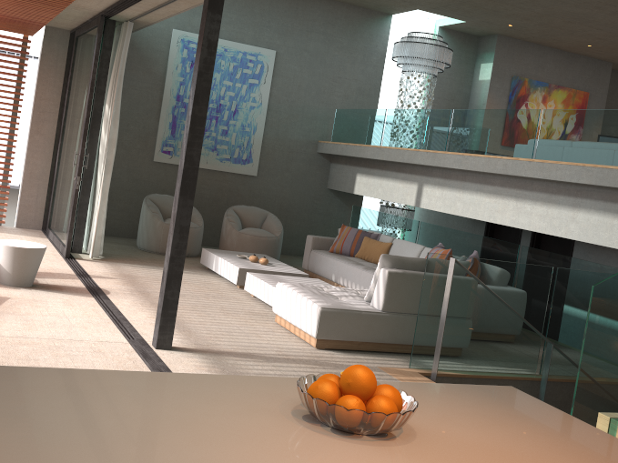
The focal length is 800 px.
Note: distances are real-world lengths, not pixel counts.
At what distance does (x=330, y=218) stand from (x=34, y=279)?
22.3 feet

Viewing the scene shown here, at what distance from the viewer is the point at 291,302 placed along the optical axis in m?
7.33

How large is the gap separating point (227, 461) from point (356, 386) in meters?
0.44

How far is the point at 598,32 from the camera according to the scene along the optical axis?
498 inches

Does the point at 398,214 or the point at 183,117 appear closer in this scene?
the point at 183,117

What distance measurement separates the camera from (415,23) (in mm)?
14005

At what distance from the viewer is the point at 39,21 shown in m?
9.49

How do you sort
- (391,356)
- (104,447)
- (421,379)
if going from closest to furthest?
(104,447), (421,379), (391,356)

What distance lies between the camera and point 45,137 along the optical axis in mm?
11582

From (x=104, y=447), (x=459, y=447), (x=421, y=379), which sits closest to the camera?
(x=104, y=447)

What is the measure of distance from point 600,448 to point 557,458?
0.22 meters

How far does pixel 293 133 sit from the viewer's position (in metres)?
13.2

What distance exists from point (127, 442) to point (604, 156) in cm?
717

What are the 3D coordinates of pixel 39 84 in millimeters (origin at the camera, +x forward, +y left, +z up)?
(11430, 3906, 2135)

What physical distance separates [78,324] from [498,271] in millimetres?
3563

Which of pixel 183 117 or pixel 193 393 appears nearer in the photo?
pixel 193 393

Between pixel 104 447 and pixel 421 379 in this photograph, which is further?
pixel 421 379

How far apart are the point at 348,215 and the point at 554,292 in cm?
673

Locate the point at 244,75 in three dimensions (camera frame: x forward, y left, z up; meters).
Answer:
(12.67, 1.03, 2.49)

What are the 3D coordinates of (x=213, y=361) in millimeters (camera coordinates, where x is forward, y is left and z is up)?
(5977, 707, -958)

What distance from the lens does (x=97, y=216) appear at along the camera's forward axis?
381 inches

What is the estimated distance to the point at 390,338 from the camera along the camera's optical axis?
23.5 ft

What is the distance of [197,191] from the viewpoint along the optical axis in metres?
12.7
